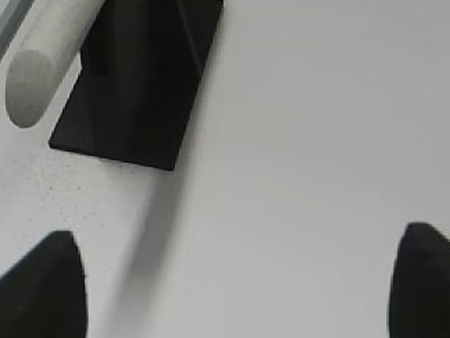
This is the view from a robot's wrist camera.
The in-plane displacement between the gripper axis and the knife at [67, 4] amounts to 6.9 cm to the left and 0.8 cm up.
Relative to the jaws, the side-to-side position of the black stand at [143, 42] is 5.3 cm to the left.
Seen from the camera, the knife at [67, 4] lies at a depth of 28.1 cm.
The black stand at [143, 42] lies ahead of the gripper tips, along the gripper axis, by 28.5 cm.
